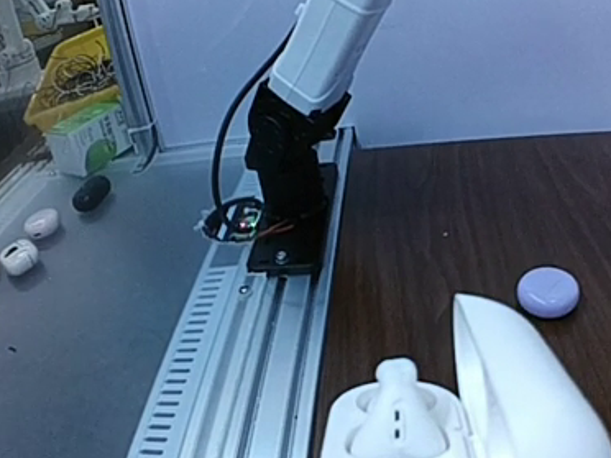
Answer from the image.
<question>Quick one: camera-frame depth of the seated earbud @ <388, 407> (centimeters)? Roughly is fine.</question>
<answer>That's 8 cm.</answer>
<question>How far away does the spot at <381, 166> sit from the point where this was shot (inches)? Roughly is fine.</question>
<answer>The spot at <381, 166> sits about 25 in away.</answer>
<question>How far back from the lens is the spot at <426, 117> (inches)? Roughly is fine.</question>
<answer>The camera is 28 in from the spot at <426, 117>.</answer>
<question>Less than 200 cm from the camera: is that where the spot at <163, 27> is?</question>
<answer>yes</answer>
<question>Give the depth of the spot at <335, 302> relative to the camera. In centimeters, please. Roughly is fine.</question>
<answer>Depth: 46 cm.</answer>
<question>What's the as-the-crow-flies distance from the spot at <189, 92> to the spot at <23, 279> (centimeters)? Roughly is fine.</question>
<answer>It's about 33 cm.</answer>
